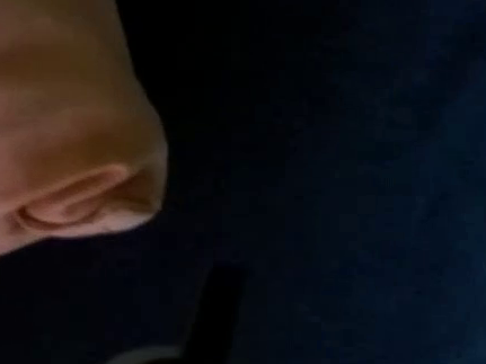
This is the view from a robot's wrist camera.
Comparing point (x=136, y=155) and point (x=403, y=363), the more distant object is point (x=403, y=363).
Judging by eye, the navy cushion near (x=415, y=138) is 238 millimetres from the camera.
Between point (x=7, y=20) and point (x=463, y=346), the one lying at greater depth is point (x=463, y=346).
